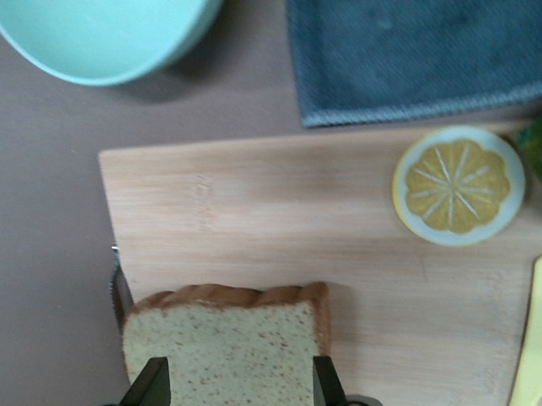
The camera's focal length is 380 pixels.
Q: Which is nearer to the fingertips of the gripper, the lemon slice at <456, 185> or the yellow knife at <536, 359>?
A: The lemon slice.
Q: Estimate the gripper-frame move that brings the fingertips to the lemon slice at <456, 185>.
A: 10.3 cm right, 8.1 cm up, 2.5 cm forward.
